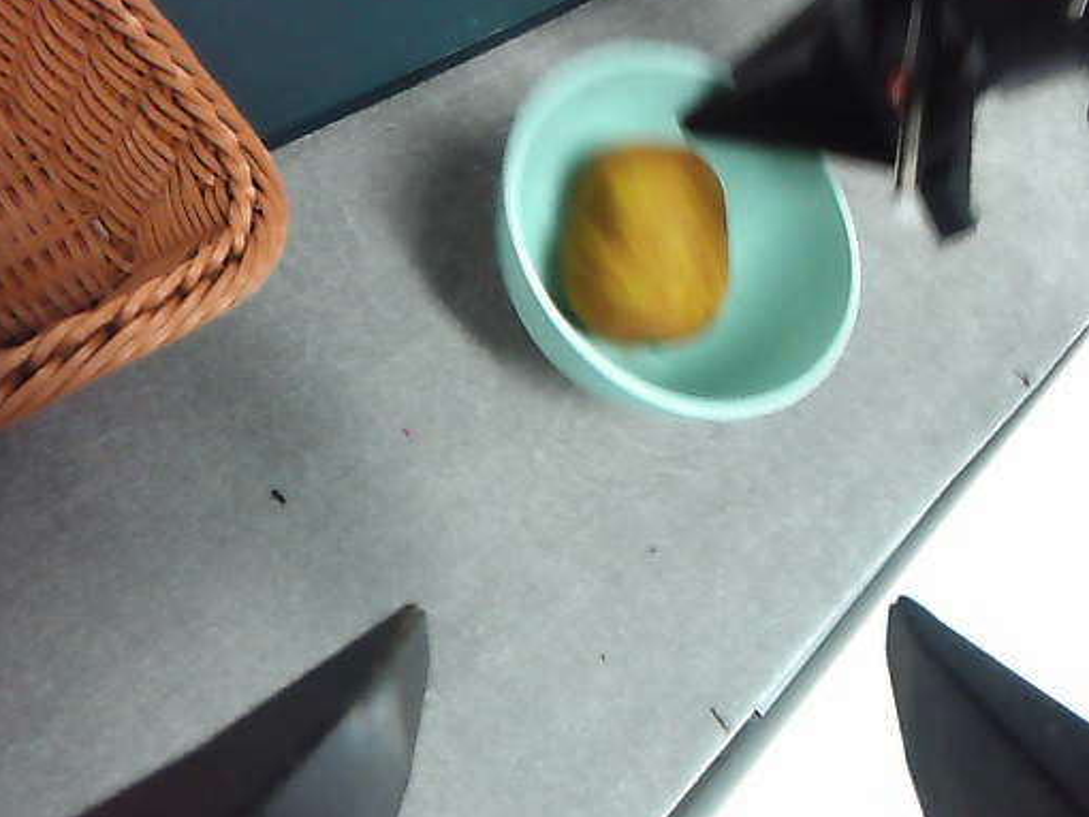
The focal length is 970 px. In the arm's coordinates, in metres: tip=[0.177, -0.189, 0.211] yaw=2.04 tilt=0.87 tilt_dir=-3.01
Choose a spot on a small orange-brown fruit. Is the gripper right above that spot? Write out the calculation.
Small orange-brown fruit: pixel (648, 246)
Going straight down, the gripper lands at: (424, 763)
Offset right in the image ≈ 0.048 m
Offset up in the image ≈ 0.157 m
Image right, in the arm's axes = (cos(yaw), sin(yaw)) = (cos(2.04), sin(2.04)) = (-0.452, 0.892)
Image up, in the arm's axes = (-sin(yaw), cos(yaw)) = (-0.892, -0.452)
Move = offset right * image right + offset up * image up = 0.048 * (-0.452, 0.892) + 0.157 * (-0.892, -0.452) = (-0.162, -0.028) m
Goal = tip + move = (0.177, -0.189) + (-0.162, -0.028) = (0.015, -0.217) m
Distance to move = sqrt((-0.162)^2 + (-0.028)^2) = 0.164 m
Lined up (within 0.02 m)? 0.164 >= 0.02, so no
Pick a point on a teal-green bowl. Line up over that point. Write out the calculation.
Teal-green bowl: pixel (776, 342)
Going straight down, the gripper lands at: (424, 763)
Offset right in the image ≈ 0.107 m
Offset up in the image ≈ 0.144 m
Image right, in the arm's axes = (cos(yaw), sin(yaw)) = (cos(2.04), sin(2.04)) = (-0.452, 0.892)
Image up, in the arm's axes = (-sin(yaw), cos(yaw)) = (-0.892, -0.452)
Move = offset right * image right + offset up * image up = 0.107 * (-0.452, 0.892) + 0.144 * (-0.892, -0.452) = (-0.177, 0.030) m
Goal = tip + move = (0.177, -0.189) + (-0.177, 0.030) = (0.000, -0.159) m
Distance to move = sqrt((-0.177)^2 + 0.030^2) = 0.180 m
Lined up already (within 0.02 m)? 0.180 >= 0.02, so no
